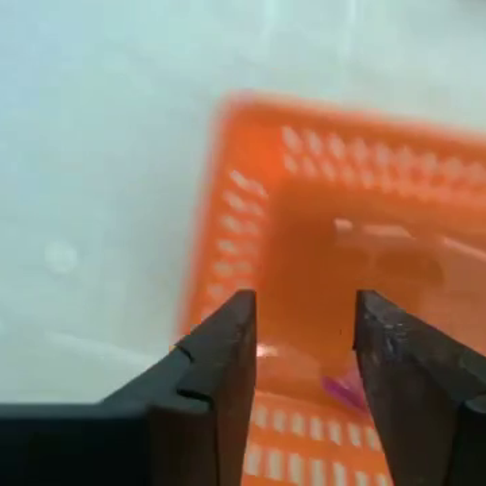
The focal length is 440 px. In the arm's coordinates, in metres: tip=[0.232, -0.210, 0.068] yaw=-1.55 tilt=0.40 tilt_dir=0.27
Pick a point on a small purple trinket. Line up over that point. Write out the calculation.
Small purple trinket: at (343, 392)
Spot straight below the gripper: (318, 293)
Gap right in the image ≈ 0.010 m
Gap up in the image ≈ -0.038 m
Image right, in the arm's axes = (cos(yaw), sin(yaw)) = (cos(-1.55), sin(-1.55)) = (0.021, -1.000)
Image up, in the arm's axes = (-sin(yaw), cos(yaw)) = (1.000, 0.021)
Move = gap right × image right + gap up × image up = 0.010 × (0.021, -1.000) + (-0.038) × (1.000, 0.021) = (-0.038, -0.011) m
Goal = tip + move = (0.232, -0.210) + (-0.038, -0.011) = (0.194, -0.221) m
Distance to move = √((-0.038)² + (-0.011)²) = 0.040 m
Lined up before moving (within 0.02 m)? 0.040 ≥ 0.02, so no
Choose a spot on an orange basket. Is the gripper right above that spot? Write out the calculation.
Orange basket: at (454, 270)
Spot straight below the gripper: (318, 293)
Gap right in the image ≈ 0.053 m
Gap up in the image ≈ 0.009 m
Image right, in the arm's axes = (cos(yaw), sin(yaw)) = (cos(-1.55), sin(-1.55)) = (0.021, -1.000)
Image up, in the arm's axes = (-sin(yaw), cos(yaw)) = (1.000, 0.021)
Move = gap right × image right + gap up × image up = 0.053 × (0.021, -1.000) + 0.009 × (1.000, 0.021) = (0.010, -0.053) m
Goal = tip + move = (0.232, -0.210) + (0.010, -0.053) = (0.242, -0.263) m
Distance to move = √(0.010² + (-0.053)²) = 0.054 m
Lined up (within 0.02 m)? 0.054 ≥ 0.02, so no
